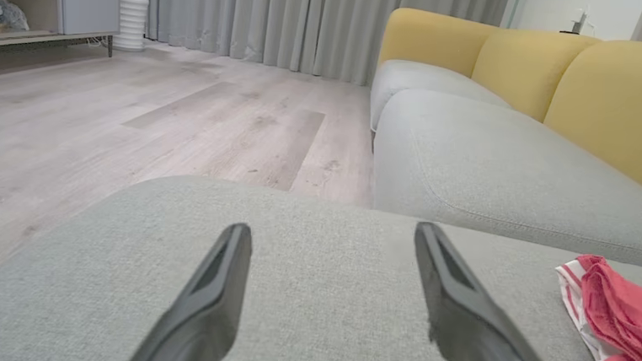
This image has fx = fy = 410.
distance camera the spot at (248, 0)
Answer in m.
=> About 3.54 m
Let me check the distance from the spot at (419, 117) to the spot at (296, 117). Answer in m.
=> About 1.20 m
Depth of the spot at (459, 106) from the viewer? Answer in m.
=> About 1.28 m
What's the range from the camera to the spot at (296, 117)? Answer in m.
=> About 2.23 m
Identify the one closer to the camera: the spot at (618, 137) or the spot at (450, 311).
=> The spot at (450, 311)
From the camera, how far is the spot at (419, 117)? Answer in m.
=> About 1.11 m
